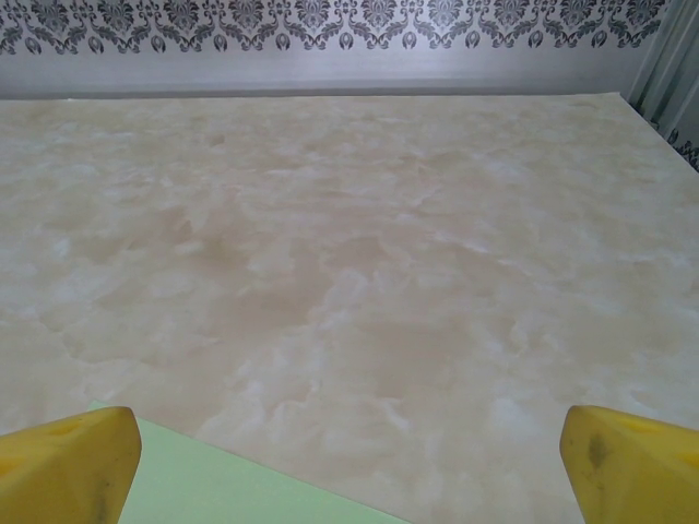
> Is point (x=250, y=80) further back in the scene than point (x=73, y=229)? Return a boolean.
True
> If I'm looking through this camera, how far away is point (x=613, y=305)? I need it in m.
From the viewpoint of this photo, point (x=613, y=305) is 0.231 metres away.
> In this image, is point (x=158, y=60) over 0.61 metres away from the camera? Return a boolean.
False
